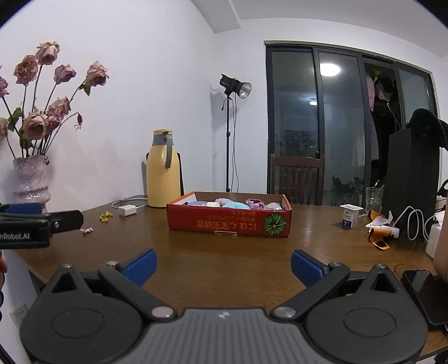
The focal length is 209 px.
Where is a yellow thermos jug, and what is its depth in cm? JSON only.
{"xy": [164, 169], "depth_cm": 77.0}
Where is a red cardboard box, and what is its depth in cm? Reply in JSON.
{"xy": [229, 221], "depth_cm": 51.7}
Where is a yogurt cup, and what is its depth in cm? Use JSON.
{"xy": [349, 215], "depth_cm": 55.1}
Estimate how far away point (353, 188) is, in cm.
204.3
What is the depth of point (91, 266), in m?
0.33
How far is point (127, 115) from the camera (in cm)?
94.2
